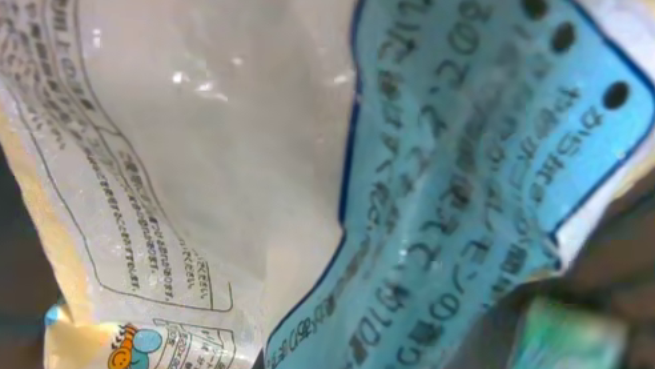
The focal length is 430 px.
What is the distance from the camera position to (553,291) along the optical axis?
1.007ft

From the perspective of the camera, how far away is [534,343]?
25.8 centimetres

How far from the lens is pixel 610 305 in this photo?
0.302 meters

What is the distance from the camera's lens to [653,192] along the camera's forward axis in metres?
0.320

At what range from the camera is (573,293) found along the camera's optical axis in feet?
1.006

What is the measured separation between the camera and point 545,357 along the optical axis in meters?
0.255

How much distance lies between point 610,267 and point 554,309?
0.266 ft

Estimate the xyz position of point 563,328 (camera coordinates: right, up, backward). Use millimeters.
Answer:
(142, -86, -258)

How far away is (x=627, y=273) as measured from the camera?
307 millimetres

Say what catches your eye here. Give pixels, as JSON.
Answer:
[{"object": "clear-and-blue printed packet", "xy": [288, 191]}]

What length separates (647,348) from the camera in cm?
29.1

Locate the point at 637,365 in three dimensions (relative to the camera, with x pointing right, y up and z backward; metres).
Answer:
(0.208, -0.122, -0.288)
